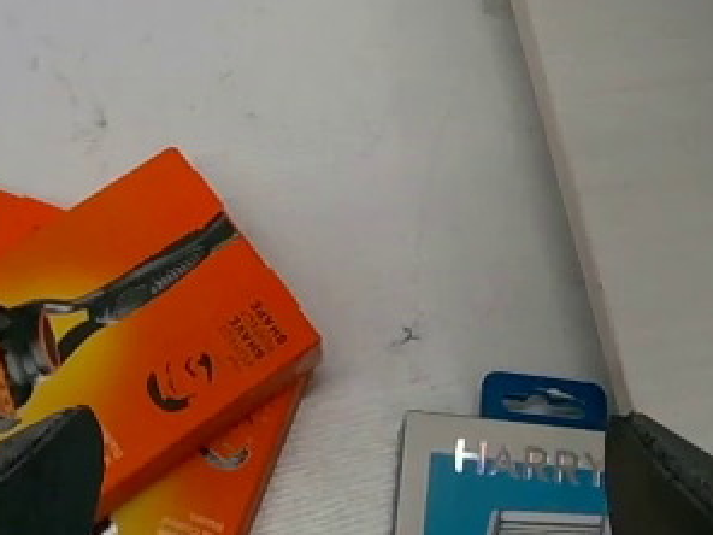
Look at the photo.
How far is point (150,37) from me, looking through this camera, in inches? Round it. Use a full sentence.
The distance between the lens and point (150,37) is 18 in.
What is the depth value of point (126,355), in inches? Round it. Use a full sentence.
The z-distance from the camera to point (126,355) is 14 in.
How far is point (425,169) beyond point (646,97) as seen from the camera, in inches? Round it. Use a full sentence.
The distance from the camera to point (425,169) exceeds that to point (646,97) by 2 in.
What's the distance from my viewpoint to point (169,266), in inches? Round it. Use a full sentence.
The depth of point (169,266) is 14 in.
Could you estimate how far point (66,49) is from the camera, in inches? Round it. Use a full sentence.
The range from the camera to point (66,49) is 18 in.
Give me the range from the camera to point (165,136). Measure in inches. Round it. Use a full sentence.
The photo places point (165,136) at a depth of 17 in.
